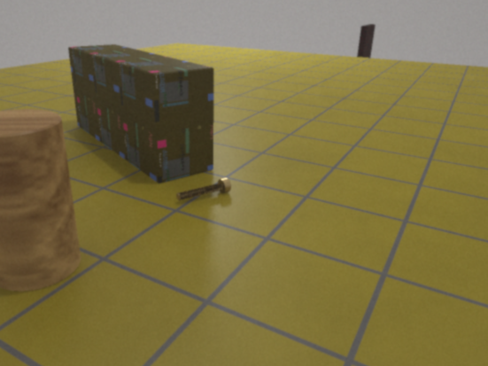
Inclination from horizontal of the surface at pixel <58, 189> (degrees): 90°
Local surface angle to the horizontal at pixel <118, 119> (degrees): 90°
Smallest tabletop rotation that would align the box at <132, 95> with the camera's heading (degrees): 39°
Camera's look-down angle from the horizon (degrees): 24°
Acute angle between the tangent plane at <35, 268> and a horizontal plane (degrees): 90°
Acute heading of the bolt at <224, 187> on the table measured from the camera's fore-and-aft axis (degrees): 54°
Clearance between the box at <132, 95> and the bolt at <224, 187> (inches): 1.2 inches
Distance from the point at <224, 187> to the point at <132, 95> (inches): 3.6 inches
